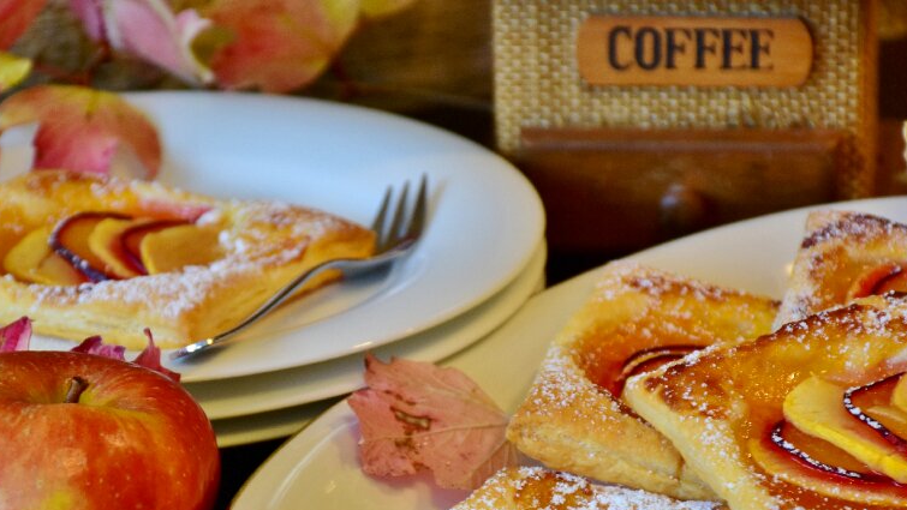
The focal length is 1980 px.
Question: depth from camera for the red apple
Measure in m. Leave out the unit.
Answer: 0.403

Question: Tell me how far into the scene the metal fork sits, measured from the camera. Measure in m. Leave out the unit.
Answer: 0.569

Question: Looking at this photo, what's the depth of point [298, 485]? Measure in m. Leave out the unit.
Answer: 0.438

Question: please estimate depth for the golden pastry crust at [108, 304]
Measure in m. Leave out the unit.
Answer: 0.538

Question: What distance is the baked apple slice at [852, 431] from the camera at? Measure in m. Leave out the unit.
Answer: 0.410

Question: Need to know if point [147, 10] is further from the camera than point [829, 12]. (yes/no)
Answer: Yes

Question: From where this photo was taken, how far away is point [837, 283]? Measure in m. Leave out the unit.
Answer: 0.494

